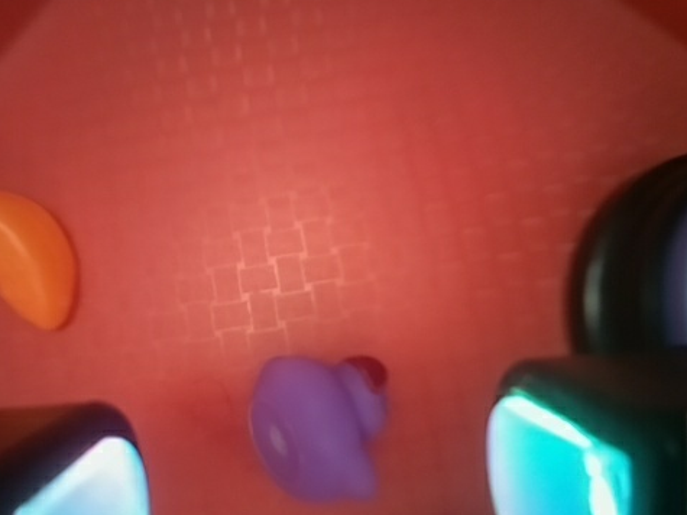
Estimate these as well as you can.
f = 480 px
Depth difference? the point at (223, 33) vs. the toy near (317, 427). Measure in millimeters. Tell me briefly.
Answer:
Roughly 44 millimeters farther from the camera.
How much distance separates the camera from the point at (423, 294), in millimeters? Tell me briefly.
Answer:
Approximately 127 millimeters.
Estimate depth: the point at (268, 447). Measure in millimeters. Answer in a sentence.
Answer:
It's about 101 millimeters away.
